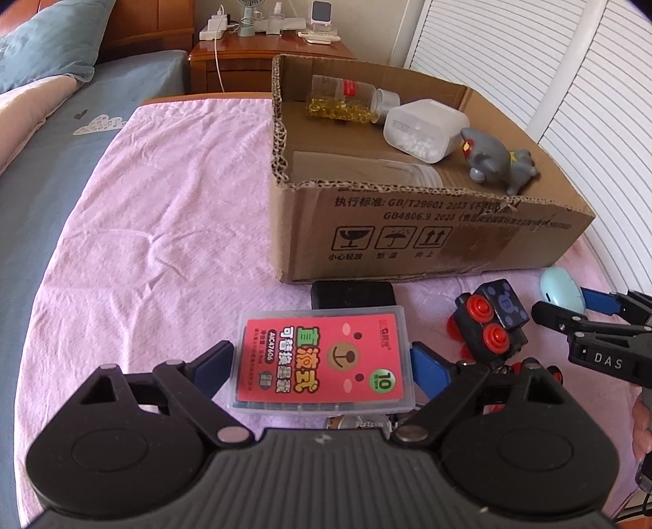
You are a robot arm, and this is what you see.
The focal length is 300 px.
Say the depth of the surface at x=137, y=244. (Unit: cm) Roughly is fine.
18 cm
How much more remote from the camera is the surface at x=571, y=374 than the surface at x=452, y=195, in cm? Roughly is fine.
4 cm
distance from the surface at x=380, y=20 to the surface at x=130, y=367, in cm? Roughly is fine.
135 cm
